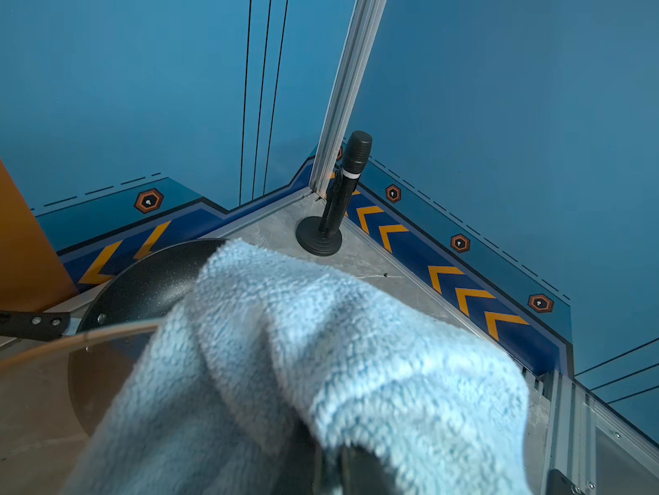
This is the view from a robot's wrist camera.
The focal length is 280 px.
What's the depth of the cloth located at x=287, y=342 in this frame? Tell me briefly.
About 8.3 centimeters.
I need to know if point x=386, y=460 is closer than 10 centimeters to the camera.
Yes
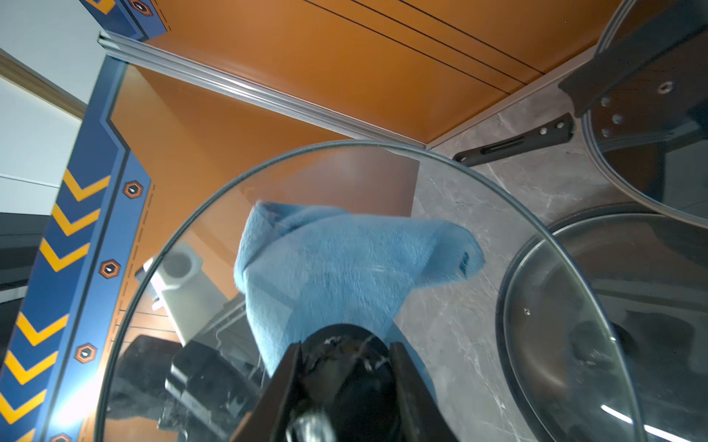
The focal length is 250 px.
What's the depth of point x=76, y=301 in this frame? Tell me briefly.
About 61.3 centimeters.
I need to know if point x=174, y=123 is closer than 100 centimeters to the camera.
Yes
